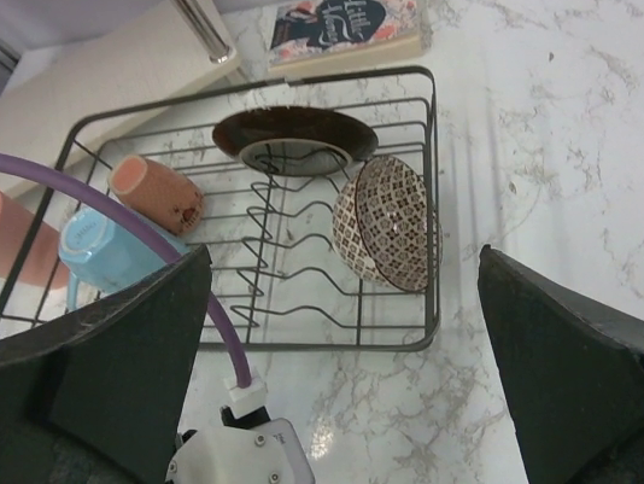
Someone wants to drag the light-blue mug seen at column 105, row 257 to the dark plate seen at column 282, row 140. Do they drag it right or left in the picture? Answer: right
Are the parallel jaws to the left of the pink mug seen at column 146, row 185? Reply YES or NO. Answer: NO.
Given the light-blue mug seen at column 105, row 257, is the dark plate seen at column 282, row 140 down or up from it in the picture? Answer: up
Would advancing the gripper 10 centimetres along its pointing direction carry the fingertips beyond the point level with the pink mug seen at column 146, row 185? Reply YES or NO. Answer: NO.
